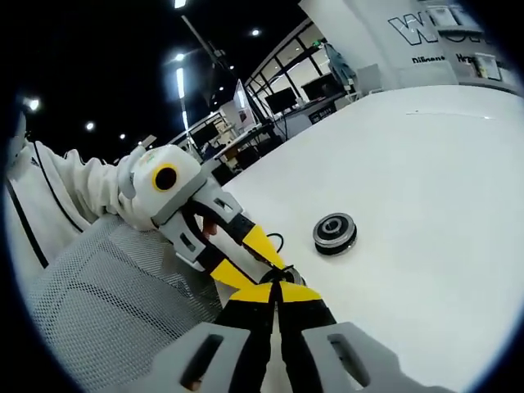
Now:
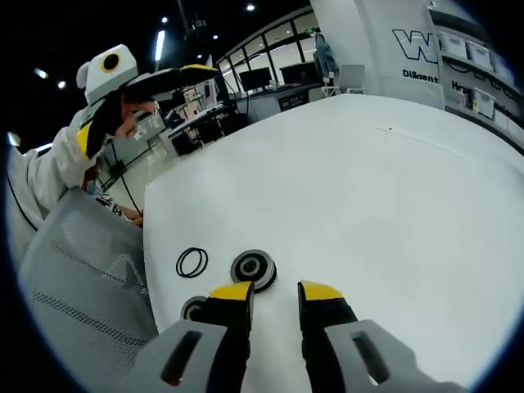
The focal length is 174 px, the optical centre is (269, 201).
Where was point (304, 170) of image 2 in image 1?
[354, 157]
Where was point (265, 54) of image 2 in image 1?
[283, 75]
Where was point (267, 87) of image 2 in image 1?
[294, 106]
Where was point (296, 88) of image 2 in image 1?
[322, 102]
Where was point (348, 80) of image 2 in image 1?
[367, 83]
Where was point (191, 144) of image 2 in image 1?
[232, 173]
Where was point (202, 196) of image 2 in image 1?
[264, 197]
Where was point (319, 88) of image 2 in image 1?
[343, 97]
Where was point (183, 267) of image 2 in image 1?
hidden
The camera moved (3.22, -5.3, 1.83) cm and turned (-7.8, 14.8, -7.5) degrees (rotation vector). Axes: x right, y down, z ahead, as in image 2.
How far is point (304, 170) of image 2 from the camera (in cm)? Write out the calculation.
Same point in image 1: (354, 157)
Lens distortion: too large to triangulate
Depth by eye ≈ 28.2 cm
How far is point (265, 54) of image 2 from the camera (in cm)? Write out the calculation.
Same point in image 1: (283, 75)
Lens distortion: too large to triangulate
Depth by eye ≈ 322.7 cm
